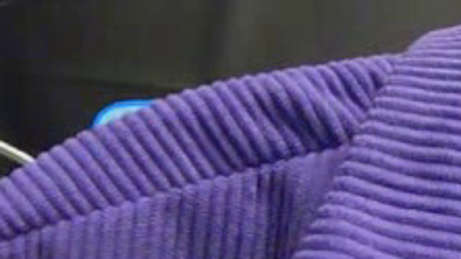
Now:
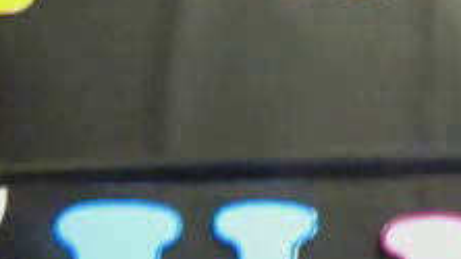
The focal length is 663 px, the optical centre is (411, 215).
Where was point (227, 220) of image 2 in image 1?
hidden
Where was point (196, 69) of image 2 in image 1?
out of view
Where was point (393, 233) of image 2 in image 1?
out of view
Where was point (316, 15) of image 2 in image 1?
out of view
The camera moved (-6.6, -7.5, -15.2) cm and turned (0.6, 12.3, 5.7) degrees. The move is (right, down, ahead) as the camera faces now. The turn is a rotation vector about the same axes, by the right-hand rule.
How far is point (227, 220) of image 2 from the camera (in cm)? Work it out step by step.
Same point in image 1: hidden, so can't triangulate
Depth by eye ≈ 75.4 cm
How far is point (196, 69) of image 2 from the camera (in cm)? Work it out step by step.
Same point in image 1: out of view, so can't triangulate
Depth by eye ≈ 80.0 cm
